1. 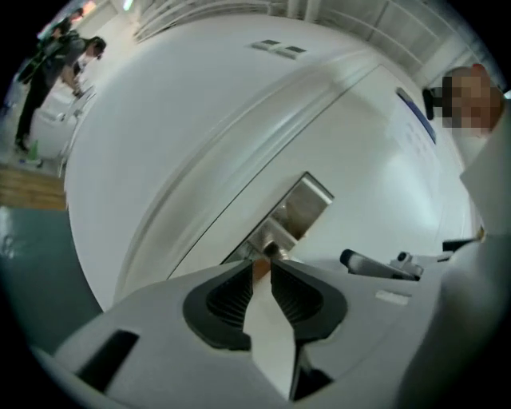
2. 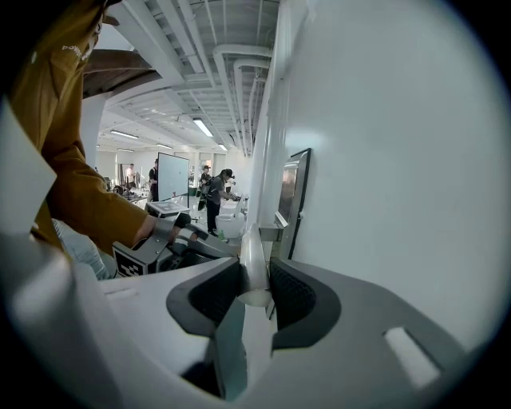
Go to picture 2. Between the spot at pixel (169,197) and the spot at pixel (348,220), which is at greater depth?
spot at pixel (169,197)
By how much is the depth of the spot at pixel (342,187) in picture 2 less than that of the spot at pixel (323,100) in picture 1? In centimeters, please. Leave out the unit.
11.7
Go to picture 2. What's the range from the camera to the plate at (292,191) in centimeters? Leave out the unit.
16.6
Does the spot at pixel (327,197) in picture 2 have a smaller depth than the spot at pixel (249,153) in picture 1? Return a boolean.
True
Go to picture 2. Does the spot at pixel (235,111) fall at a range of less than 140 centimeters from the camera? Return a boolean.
False
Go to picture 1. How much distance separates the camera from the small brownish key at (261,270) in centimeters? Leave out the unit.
18.5
